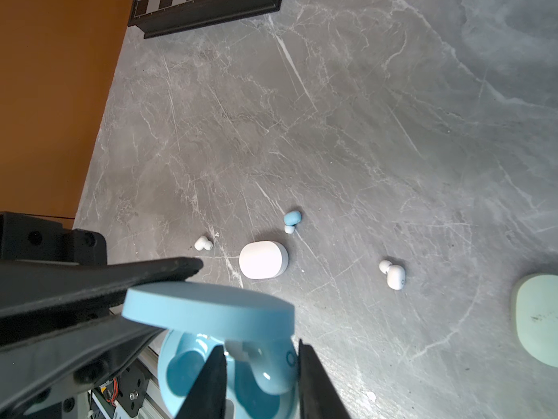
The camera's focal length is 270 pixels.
Lining my fingers up with the pale blue bean-shaped plastic earbud at (271, 356) takes a sideways move of 0.3cm right.
To grasp the pale blue charging case at (204, 312), the jaws have to slide left.
For the arm to point straight at the pale blue charging case at (204, 312), its up/down shift in the gripper's own frame is 3.0cm up.
